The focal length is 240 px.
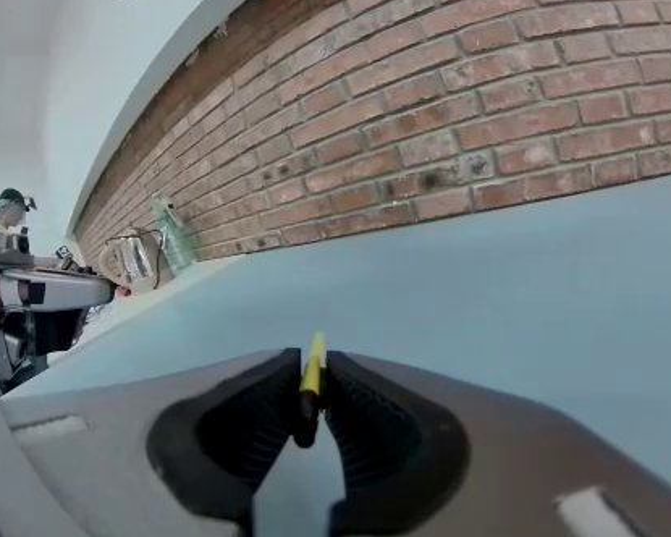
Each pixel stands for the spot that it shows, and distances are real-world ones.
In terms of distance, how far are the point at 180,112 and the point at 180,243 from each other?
480 millimetres

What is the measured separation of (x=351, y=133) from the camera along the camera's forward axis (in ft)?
1.556

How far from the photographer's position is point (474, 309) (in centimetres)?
21.3

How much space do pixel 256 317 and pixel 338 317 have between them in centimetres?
12.6

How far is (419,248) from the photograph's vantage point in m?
0.385

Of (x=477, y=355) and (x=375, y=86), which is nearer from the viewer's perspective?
(x=477, y=355)

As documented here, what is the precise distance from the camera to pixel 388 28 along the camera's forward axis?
34.8 cm

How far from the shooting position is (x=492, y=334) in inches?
7.04

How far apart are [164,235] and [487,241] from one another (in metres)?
0.886

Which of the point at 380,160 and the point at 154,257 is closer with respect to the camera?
the point at 380,160

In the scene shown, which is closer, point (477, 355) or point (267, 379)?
point (267, 379)

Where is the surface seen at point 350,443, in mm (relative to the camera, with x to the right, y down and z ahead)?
(7, 71, 90)

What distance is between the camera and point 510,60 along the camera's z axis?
11.72 inches

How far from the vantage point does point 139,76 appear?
47.3 cm

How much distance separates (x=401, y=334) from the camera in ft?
0.721

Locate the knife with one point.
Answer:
(314,374)

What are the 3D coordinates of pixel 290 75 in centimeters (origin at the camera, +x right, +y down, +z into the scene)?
(-9.8, -44.8, 45.9)

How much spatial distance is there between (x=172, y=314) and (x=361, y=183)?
1.564 feet
